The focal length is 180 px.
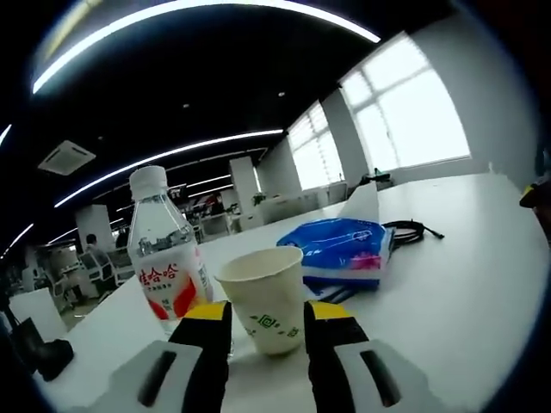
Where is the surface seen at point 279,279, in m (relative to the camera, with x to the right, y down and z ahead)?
(0.004, 0.042, 0.117)

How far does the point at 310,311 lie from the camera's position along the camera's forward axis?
0.096 meters

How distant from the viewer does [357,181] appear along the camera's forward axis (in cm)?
298.9

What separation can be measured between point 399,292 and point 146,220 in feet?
0.834

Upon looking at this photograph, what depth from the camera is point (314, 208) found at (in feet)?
4.260

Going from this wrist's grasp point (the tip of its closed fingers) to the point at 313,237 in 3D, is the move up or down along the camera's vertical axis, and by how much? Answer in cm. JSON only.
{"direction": "up", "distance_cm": 2.4}

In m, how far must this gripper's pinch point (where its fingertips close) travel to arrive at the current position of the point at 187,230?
0.074

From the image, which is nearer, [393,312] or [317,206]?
[393,312]

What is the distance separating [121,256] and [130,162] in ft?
8.463

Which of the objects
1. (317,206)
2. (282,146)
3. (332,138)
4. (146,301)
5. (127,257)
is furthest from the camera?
(282,146)

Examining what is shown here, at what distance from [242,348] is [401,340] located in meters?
0.150

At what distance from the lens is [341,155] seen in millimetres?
3209

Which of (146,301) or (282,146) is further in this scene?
(282,146)

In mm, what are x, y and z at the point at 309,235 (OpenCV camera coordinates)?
(47, 25, 235)

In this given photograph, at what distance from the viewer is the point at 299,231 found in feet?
0.808

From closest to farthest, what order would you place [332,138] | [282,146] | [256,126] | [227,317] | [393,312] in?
[227,317]
[393,312]
[332,138]
[256,126]
[282,146]

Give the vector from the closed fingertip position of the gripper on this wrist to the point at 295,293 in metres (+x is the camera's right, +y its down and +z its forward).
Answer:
(0.019, 0.007, 0.003)

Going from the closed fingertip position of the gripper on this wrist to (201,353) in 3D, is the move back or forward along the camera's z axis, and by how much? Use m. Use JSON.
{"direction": "back", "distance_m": 0.068}

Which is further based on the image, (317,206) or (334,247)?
(317,206)

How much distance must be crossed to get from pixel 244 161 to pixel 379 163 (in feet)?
13.152

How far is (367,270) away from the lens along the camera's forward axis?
18.1cm

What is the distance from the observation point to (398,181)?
2222mm

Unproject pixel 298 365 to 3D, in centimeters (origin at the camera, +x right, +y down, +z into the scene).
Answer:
(2.0, 12.3, 11.3)

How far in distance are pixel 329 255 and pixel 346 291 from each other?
1.95 inches

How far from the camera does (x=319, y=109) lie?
133.29 inches

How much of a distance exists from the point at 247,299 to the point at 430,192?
3.160ft

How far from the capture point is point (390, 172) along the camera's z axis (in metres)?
2.317
